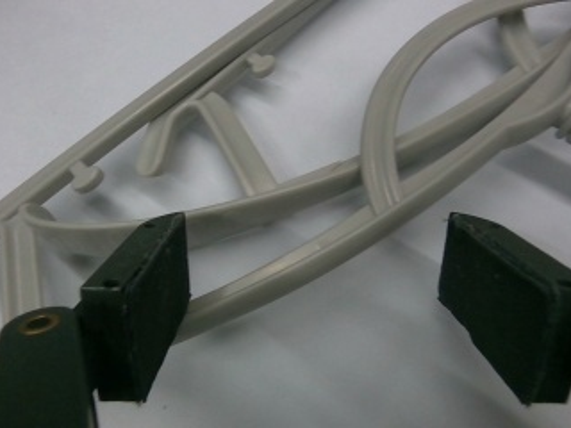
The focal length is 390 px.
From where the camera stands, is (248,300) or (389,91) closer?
(248,300)

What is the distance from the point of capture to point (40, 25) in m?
0.190

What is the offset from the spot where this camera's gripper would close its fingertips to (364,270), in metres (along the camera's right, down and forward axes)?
(0.016, 0.010, 0.003)

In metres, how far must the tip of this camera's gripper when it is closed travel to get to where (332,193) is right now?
0.016

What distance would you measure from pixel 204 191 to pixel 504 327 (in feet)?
0.318

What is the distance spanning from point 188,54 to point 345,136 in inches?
3.20

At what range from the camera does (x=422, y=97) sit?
0.463 ft

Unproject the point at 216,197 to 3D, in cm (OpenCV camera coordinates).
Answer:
(-2.4, -0.6, 13.2)

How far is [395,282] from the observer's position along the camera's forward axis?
11.2 cm

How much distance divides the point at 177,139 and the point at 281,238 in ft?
0.190

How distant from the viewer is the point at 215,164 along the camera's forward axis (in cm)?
13.8

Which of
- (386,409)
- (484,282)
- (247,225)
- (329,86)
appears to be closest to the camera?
(484,282)

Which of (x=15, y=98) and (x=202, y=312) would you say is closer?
(x=202, y=312)

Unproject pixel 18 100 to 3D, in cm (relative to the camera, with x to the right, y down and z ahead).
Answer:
(-11.7, -5.0, 16.7)

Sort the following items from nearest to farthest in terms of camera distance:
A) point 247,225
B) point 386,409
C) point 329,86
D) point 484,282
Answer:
1. point 484,282
2. point 386,409
3. point 247,225
4. point 329,86

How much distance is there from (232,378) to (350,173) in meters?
0.067

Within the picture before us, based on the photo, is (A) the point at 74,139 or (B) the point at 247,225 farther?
(A) the point at 74,139

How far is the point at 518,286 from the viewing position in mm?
68

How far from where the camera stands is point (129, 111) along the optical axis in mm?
133

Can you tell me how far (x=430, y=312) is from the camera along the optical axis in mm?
108

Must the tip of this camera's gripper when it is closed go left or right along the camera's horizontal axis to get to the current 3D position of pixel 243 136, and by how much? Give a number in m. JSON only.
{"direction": "left", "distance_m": 0.022}

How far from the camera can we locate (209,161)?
0.140 metres

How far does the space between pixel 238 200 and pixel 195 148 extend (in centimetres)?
4.0

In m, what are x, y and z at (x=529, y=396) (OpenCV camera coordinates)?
(0.042, 0.032, 0.067)

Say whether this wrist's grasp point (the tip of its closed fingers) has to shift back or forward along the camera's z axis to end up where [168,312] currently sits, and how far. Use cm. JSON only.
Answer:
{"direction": "back", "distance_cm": 3.5}

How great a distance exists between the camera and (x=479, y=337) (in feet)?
0.263

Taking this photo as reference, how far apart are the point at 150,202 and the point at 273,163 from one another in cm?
4.5
